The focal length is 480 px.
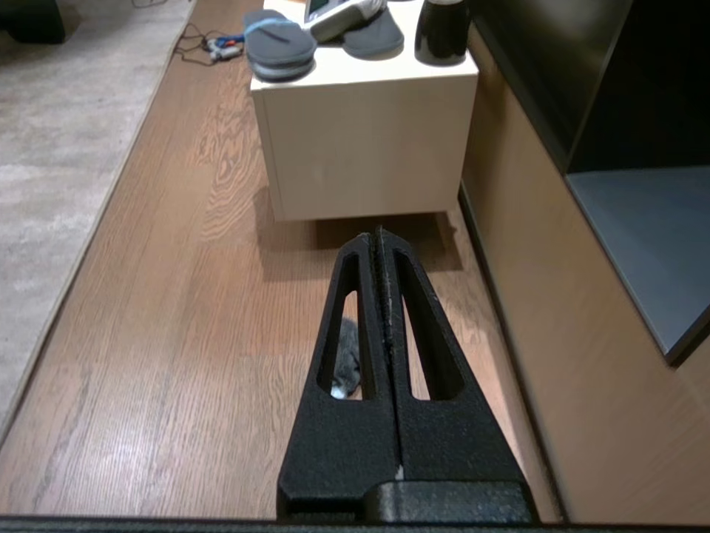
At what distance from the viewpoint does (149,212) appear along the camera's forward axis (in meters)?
1.18

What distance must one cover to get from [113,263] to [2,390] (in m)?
0.34

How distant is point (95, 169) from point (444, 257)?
98.3 cm

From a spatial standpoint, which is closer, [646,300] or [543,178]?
[646,300]

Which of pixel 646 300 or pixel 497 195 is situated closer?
pixel 646 300

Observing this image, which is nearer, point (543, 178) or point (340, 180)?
point (543, 178)

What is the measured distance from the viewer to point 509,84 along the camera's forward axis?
2.620 ft

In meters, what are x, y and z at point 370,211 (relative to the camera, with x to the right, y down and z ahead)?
(0.028, -0.116, 0.997)

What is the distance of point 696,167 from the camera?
0.66 m

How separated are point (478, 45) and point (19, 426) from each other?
43.80 inches

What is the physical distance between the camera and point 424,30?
0.80 m

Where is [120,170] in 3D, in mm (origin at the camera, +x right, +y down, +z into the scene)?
(-656, -268, 1301)

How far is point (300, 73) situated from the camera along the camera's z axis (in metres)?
0.79

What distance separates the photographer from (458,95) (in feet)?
2.71

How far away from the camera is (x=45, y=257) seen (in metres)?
1.08

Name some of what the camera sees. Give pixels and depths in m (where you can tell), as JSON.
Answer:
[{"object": "cloth", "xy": [346, 360]}, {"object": "floor", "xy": [172, 310], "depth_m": 0.976}]

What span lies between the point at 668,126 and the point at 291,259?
0.73 metres

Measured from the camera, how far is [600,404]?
58.2 centimetres
